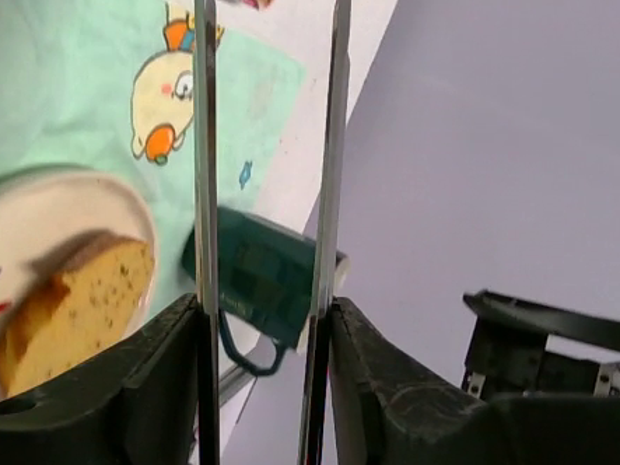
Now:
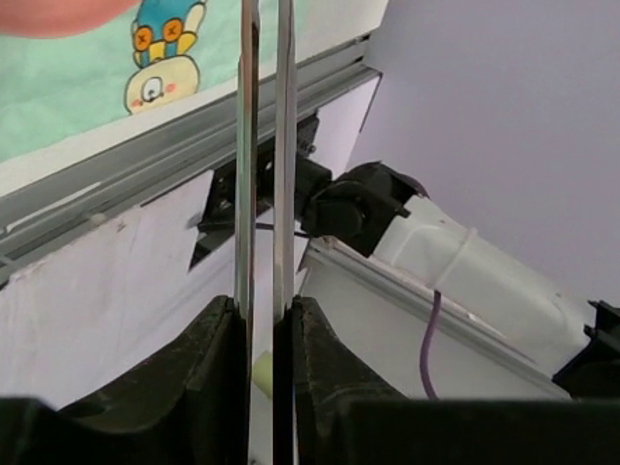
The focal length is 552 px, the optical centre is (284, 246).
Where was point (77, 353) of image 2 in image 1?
out of view
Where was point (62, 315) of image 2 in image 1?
out of view
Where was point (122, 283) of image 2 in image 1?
out of view
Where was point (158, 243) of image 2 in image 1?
out of view
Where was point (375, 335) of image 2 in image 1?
out of view
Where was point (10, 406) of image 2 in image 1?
on the gripper
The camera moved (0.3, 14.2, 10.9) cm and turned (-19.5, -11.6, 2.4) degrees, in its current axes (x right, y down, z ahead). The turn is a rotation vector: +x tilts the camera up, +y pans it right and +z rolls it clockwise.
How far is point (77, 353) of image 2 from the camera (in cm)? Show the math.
Match in image 1: out of view, so can't triangulate
Depth by eye: about 43.4 cm
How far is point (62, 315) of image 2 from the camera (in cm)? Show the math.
Match in image 1: out of view, so can't triangulate
Depth by eye: about 38.7 cm
